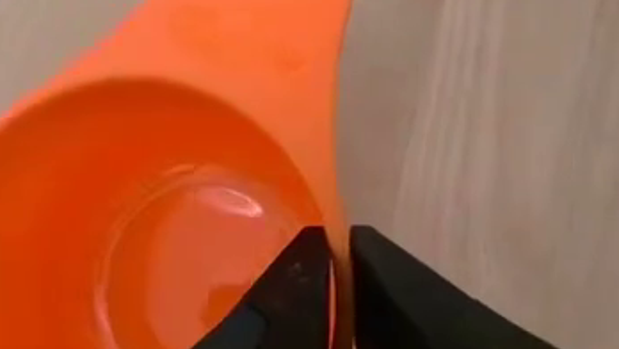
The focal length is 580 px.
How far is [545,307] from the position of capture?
6.37 inches

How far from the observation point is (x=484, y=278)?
0.164m

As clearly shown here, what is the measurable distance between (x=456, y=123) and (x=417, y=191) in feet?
0.079

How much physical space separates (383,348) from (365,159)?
97 millimetres

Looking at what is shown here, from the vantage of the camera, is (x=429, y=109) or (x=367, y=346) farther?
(x=429, y=109)

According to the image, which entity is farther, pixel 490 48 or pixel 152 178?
pixel 490 48

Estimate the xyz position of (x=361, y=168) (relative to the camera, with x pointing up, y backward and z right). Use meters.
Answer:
(0.002, -0.173, 0.015)

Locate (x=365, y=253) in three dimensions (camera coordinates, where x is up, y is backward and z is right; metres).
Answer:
(-0.012, -0.092, 0.009)

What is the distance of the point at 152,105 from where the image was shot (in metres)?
0.116

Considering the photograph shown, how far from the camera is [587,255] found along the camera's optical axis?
16.5 centimetres

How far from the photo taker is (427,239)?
167 millimetres

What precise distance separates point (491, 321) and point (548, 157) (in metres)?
0.115

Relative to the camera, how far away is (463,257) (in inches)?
6.53

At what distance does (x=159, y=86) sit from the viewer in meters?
0.113

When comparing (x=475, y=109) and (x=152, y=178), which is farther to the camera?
(x=475, y=109)

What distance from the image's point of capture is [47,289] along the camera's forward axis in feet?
0.381

